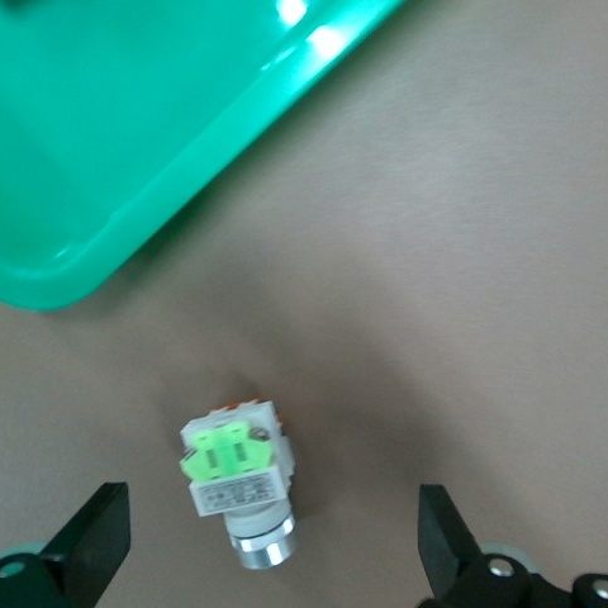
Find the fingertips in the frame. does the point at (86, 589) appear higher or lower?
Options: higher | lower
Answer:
lower
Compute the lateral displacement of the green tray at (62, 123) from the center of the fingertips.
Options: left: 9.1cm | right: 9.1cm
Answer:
left: 9.1cm
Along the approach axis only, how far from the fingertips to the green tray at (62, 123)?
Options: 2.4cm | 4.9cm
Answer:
4.9cm
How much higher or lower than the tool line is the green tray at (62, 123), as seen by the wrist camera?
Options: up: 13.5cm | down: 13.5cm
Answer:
up: 13.5cm
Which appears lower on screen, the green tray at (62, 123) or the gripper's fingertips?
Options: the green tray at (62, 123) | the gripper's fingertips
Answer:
the gripper's fingertips
